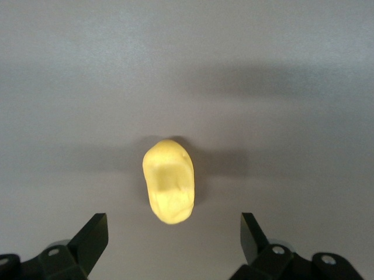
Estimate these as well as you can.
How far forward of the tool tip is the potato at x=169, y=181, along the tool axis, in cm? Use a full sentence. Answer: The forward offset of the potato at x=169, y=181 from the gripper's fingertips along the approach axis is 6.2 centimeters.
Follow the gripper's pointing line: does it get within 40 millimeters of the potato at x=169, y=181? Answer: Yes
